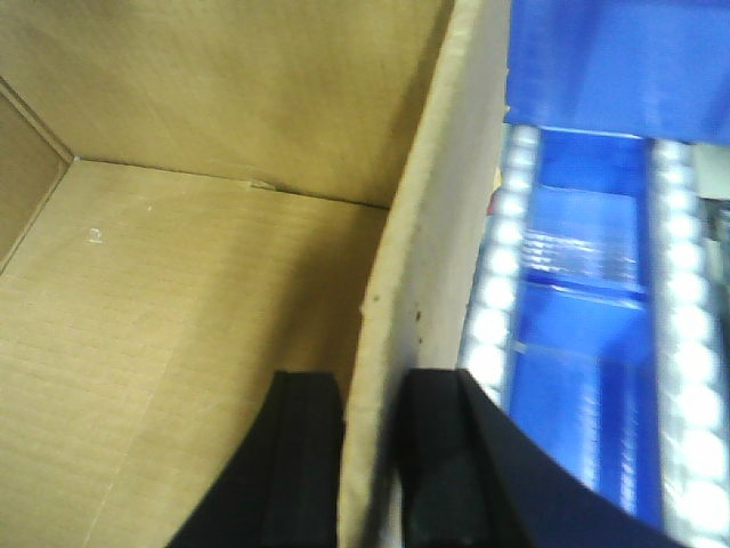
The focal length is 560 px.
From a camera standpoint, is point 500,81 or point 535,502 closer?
point 535,502

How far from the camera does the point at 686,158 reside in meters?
0.532

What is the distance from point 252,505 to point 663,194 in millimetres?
533

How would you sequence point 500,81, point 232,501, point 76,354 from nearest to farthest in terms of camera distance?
point 232,501 → point 500,81 → point 76,354

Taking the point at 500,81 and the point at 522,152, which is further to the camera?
the point at 522,152

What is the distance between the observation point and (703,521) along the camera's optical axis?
326mm

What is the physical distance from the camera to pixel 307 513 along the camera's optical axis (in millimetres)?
73

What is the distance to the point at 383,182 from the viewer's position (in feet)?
1.054

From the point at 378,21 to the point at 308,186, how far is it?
0.428ft

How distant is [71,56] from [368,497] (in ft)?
0.992

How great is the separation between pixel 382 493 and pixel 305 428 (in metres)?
0.018

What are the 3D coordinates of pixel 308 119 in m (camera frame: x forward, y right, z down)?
(0.284, -0.028, -0.068)

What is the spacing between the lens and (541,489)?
0.077 metres

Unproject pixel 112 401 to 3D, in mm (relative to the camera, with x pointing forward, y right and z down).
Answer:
(299, -132, 77)

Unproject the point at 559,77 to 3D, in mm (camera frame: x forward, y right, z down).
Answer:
(513, 177, -161)

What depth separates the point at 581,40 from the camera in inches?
18.45

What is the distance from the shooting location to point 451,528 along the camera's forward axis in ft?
0.230

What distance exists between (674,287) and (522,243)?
122 mm

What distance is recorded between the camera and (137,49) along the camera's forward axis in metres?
0.281

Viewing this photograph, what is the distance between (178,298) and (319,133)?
126 mm

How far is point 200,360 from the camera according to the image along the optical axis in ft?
1.000

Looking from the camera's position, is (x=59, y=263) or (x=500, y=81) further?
(x=59, y=263)

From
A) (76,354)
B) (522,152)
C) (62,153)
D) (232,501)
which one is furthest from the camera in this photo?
(522,152)
